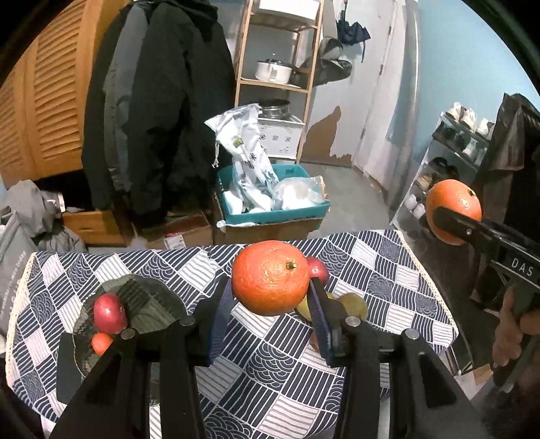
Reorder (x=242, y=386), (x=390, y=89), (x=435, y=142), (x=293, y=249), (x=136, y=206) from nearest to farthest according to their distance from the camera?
(x=293, y=249) < (x=242, y=386) < (x=136, y=206) < (x=435, y=142) < (x=390, y=89)

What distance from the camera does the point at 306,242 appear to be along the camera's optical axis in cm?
48.1

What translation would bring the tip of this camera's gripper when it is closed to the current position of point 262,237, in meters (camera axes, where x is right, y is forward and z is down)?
(-0.020, 0.533, -0.002)

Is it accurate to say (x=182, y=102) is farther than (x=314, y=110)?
No

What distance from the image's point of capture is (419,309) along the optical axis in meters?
0.381

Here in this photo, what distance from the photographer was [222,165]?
27.55 inches

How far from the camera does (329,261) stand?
18.77 inches

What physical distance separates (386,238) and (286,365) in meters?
0.457

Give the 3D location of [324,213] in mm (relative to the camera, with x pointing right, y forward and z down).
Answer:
(192, 695, -48)

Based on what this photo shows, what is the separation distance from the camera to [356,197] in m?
1.508

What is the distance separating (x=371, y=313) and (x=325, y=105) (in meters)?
1.615

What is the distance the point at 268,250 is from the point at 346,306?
300 millimetres

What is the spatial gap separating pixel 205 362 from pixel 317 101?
1.776 metres

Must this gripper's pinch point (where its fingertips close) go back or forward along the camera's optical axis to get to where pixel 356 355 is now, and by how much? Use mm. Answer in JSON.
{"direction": "back", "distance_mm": 73}

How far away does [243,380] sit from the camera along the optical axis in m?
0.249

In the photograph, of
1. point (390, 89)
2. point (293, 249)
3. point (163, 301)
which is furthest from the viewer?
point (390, 89)

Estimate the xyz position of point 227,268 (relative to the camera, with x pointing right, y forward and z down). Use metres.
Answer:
(-0.082, 0.408, 0.082)

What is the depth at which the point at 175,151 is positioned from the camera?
58.5 centimetres

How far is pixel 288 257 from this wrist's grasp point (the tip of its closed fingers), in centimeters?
3.3

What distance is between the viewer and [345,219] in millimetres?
1262

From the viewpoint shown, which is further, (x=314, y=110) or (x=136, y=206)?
(x=314, y=110)

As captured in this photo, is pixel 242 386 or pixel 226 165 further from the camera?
pixel 226 165

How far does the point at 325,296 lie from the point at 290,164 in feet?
2.594

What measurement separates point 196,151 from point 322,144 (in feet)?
4.685

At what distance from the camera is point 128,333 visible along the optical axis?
0.206ft

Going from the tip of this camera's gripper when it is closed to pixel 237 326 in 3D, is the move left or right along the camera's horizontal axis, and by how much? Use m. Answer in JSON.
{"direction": "left", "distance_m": 0.052}

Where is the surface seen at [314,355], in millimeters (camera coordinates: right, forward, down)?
(82, 312, 227)
